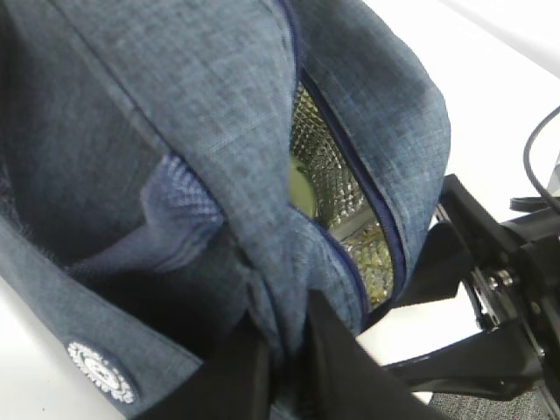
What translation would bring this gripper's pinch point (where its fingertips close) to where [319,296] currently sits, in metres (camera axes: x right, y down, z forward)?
(0.007, -0.011, -0.014)

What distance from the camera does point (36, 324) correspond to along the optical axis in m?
0.243

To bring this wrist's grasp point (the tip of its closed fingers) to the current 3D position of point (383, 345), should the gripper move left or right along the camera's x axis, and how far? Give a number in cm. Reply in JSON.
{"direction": "right", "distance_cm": 6.8}

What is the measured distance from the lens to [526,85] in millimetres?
548

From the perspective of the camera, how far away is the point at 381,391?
0.069 metres

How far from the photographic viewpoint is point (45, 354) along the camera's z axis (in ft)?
0.774

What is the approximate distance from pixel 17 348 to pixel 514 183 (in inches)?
17.16

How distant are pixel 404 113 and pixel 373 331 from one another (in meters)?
0.183

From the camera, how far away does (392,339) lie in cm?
29.9

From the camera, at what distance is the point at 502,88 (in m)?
0.529

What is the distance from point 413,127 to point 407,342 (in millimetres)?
190

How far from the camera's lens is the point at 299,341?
0.089 meters

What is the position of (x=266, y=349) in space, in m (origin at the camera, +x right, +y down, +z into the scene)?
(-0.003, 0.030, 0.084)

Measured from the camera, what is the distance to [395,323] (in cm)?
30.7

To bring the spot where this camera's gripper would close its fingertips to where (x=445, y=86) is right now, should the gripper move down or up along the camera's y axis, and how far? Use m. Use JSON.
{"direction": "up", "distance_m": 0.161}

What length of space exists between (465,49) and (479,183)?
0.229 meters

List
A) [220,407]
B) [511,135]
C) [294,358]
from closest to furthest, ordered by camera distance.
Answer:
[220,407] < [294,358] < [511,135]

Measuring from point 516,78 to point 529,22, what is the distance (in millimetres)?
99

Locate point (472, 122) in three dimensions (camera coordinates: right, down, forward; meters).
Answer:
(0.210, -0.079, 0.471)

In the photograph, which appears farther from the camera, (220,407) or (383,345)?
(383,345)

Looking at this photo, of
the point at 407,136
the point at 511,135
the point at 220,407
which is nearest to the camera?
the point at 220,407

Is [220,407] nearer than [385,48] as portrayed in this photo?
Yes

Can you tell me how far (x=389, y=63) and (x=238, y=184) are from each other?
0.338 feet

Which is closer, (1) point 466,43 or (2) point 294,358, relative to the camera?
(2) point 294,358

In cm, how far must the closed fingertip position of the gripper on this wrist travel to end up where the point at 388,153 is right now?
7.8

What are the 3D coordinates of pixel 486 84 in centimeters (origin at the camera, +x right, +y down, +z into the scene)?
(24.8, -13.4, 52.3)

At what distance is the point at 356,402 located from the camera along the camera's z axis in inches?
2.62
